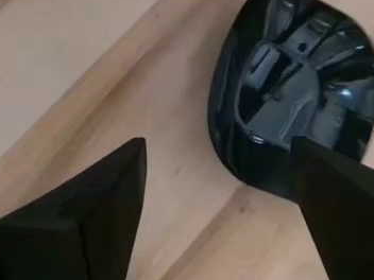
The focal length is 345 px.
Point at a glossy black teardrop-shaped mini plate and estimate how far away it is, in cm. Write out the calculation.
Position in the image: (293, 103)
Endpoints: (258, 188), (330, 7)
Size in the image = √((330 - 258)² + (188 - 7)²) = 195 px
Real size ≈ 8.4 cm
Depth = focal length × real size / size in the image = 345 × 8.4 / 195 = 14.9 cm
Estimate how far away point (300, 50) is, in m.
0.144
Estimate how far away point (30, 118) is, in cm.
14.6
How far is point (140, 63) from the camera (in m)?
0.158
